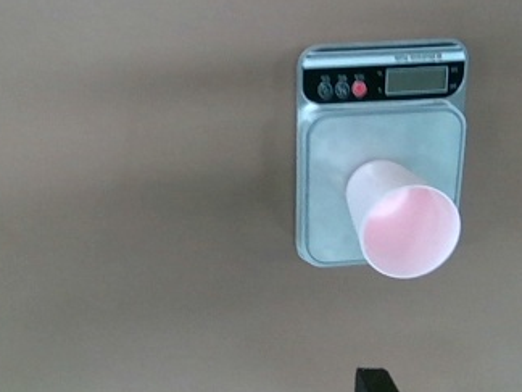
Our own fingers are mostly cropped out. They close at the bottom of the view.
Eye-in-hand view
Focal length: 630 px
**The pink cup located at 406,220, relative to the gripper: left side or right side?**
right

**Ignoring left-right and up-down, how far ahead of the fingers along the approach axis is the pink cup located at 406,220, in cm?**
29.5 cm

